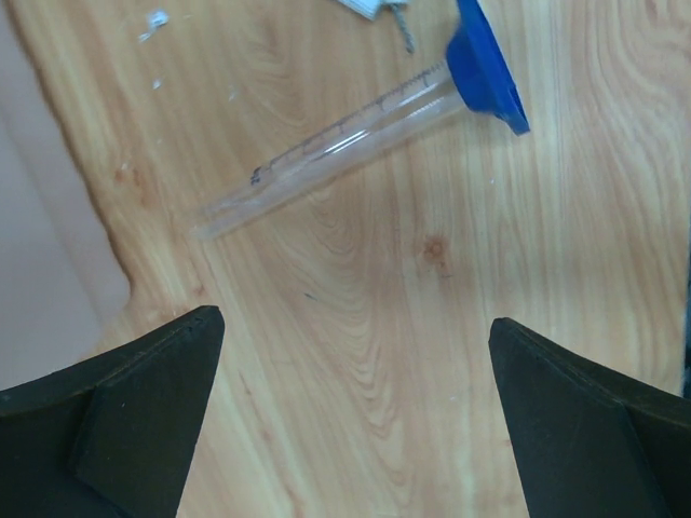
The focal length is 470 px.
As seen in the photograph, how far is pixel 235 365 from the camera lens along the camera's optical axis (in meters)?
0.299

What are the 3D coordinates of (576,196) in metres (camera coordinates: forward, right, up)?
(0.210, 0.106, 0.028)

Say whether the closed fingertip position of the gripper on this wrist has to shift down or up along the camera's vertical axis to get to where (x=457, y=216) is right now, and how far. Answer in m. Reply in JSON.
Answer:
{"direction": "up", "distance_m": 0.041}

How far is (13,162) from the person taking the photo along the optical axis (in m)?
0.215

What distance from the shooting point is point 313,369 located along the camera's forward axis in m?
0.286

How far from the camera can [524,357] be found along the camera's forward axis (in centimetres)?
11.8

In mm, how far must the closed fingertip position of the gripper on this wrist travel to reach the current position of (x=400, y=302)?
108

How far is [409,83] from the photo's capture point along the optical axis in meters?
0.206

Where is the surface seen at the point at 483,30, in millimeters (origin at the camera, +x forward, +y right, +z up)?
(153, 46, 75)

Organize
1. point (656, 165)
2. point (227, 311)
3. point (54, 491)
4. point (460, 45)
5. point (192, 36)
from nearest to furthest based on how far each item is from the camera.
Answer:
point (54, 491)
point (460, 45)
point (656, 165)
point (192, 36)
point (227, 311)

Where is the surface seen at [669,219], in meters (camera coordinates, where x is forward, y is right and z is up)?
(0.205, 0.146, 0.018)

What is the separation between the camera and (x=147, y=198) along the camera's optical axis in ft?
0.859

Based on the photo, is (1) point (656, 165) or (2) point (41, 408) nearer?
(2) point (41, 408)

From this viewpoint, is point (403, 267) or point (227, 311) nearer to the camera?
point (403, 267)

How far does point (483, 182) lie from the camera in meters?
0.217

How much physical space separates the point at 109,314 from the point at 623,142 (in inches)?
10.84

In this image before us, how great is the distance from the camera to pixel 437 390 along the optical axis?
0.891ft

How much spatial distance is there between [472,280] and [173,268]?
17.2 centimetres

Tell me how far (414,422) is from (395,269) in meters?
0.105

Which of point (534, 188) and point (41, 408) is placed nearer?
point (41, 408)

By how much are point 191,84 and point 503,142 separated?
15.1 centimetres

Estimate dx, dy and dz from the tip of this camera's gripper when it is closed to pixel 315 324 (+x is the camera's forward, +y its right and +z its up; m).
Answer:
(0.122, -0.020, -0.018)

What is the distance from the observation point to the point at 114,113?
0.805 ft

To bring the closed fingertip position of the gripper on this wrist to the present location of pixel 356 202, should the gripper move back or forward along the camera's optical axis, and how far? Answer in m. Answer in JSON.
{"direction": "forward", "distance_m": 0.086}

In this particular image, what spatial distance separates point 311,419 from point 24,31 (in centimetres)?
26.8

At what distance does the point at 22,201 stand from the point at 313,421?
20.4cm

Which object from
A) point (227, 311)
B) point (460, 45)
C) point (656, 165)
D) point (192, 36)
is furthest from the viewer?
point (227, 311)
